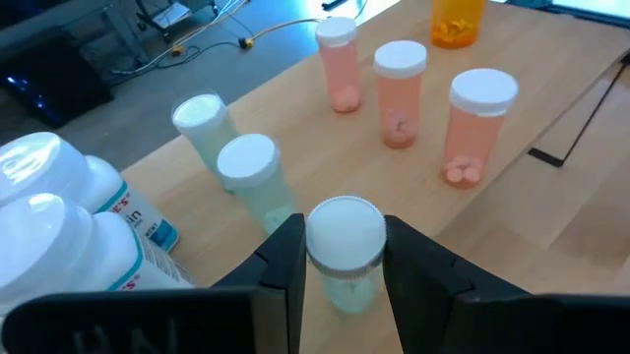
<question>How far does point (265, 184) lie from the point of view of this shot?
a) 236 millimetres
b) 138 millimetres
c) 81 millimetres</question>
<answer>b</answer>
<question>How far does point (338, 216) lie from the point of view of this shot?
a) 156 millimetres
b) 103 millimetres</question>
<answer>b</answer>
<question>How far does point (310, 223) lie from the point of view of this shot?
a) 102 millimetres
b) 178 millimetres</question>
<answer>a</answer>
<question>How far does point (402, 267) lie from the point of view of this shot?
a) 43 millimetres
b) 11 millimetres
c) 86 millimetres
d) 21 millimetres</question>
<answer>c</answer>
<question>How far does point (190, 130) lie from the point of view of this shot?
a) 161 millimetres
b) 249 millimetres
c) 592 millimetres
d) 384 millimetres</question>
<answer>a</answer>
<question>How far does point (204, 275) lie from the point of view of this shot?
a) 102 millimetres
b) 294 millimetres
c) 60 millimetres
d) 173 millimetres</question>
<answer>d</answer>
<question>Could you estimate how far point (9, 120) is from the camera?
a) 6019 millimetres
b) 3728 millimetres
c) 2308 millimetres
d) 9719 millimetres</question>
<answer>c</answer>
